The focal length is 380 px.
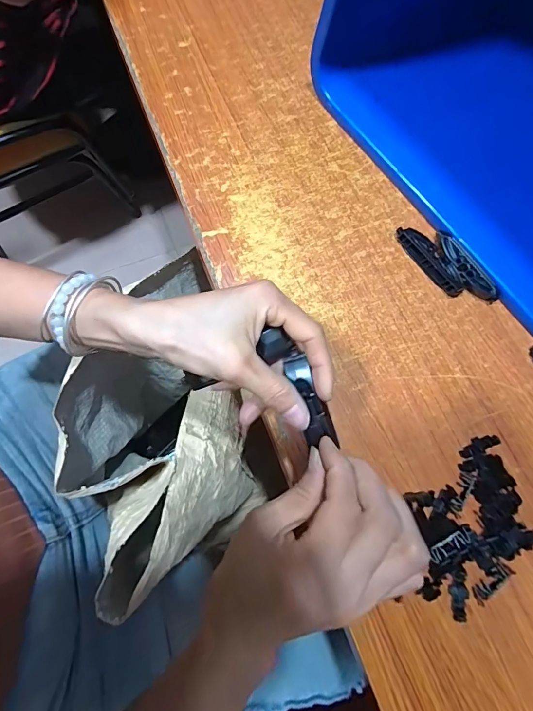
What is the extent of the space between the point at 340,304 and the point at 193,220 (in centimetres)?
16.8

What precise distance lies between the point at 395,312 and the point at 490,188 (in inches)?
12.81

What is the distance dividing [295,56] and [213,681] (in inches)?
22.30

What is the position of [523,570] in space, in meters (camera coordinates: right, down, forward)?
(0.195, 0.154, 0.345)

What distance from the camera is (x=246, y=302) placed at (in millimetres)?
215

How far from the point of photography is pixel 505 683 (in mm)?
331

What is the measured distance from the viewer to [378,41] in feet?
1.183

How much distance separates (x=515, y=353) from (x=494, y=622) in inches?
8.27

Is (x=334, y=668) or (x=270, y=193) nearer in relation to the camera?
(x=270, y=193)

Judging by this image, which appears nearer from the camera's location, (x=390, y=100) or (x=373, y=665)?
(x=373, y=665)

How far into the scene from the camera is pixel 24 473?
37.0 cm

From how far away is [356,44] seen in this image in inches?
13.80

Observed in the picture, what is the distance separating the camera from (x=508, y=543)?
0.333 metres

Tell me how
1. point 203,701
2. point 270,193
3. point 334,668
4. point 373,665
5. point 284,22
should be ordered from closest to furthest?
1. point 203,701
2. point 373,665
3. point 270,193
4. point 284,22
5. point 334,668

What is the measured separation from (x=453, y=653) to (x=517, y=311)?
280mm

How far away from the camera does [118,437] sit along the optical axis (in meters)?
0.444

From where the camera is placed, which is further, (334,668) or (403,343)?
(334,668)

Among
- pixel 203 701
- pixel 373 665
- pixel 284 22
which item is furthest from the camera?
pixel 284 22

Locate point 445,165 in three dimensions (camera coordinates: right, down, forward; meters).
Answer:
(0.252, -0.277, 0.509)

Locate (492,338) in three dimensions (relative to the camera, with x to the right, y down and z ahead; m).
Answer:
(0.210, -0.025, 0.375)

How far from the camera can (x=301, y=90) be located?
39.8 cm

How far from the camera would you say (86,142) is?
2.067 feet

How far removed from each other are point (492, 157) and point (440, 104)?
114 millimetres
